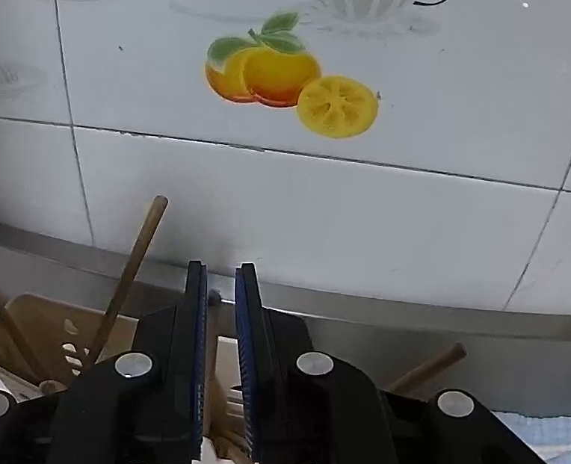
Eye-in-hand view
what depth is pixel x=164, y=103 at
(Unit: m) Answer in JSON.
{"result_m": 0.262}

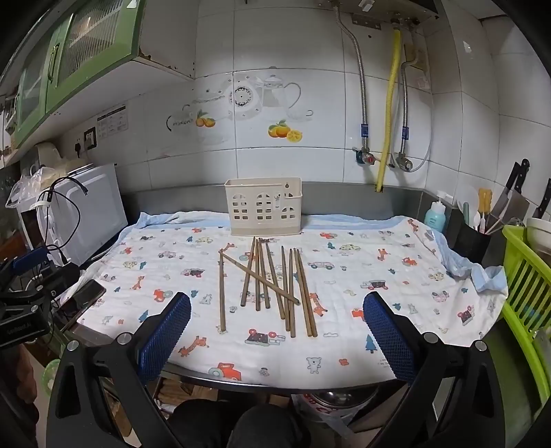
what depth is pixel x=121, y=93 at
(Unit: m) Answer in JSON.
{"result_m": 0.408}

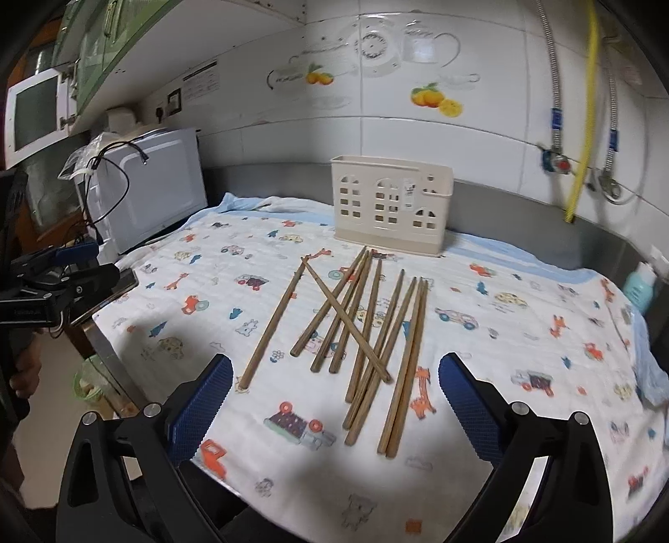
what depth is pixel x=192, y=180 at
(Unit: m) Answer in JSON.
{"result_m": 0.567}

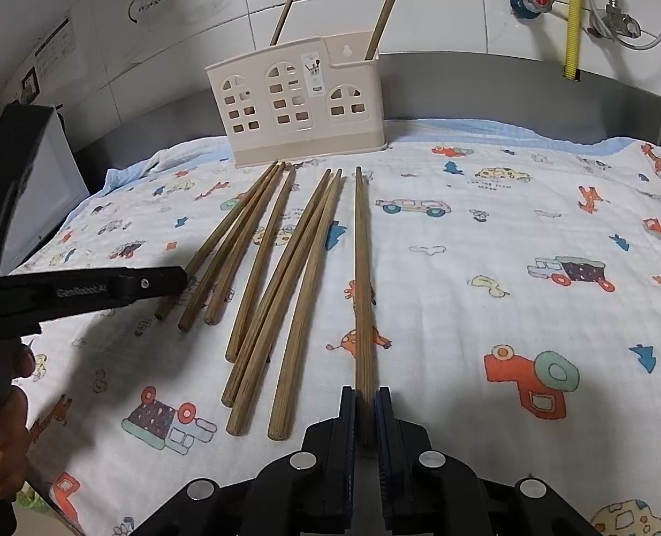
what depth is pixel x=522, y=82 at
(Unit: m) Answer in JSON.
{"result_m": 0.341}

